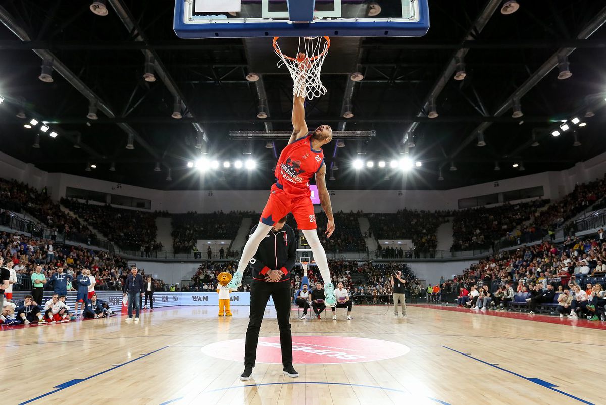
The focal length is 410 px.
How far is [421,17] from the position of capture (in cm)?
503

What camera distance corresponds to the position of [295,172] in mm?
4648

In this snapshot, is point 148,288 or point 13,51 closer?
point 13,51

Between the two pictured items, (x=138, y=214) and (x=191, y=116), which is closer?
(x=191, y=116)

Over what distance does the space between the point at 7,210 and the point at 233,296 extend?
1346 centimetres

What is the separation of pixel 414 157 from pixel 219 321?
15.1 meters

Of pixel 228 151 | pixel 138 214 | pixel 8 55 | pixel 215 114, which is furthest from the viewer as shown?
pixel 138 214

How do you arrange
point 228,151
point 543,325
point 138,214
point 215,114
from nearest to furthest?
1. point 543,325
2. point 215,114
3. point 228,151
4. point 138,214

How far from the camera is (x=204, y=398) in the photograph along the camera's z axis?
12.9 ft

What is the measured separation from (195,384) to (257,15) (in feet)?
14.5

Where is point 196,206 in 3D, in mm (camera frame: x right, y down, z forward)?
(-10031, 405, 38219)

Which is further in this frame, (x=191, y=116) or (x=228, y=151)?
(x=228, y=151)

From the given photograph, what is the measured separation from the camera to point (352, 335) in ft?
31.0

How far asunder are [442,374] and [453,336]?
457cm

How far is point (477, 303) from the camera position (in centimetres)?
2077

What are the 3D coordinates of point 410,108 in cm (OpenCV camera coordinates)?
(514, -451, 1941)

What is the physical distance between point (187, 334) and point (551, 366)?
7.45m

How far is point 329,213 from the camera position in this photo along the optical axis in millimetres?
5160

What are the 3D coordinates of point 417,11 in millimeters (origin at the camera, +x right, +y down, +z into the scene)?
(1443, -2394, 5086)

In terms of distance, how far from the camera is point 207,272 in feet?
103

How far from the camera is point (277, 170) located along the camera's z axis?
474 cm

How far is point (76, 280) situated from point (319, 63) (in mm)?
17320

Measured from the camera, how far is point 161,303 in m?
25.0
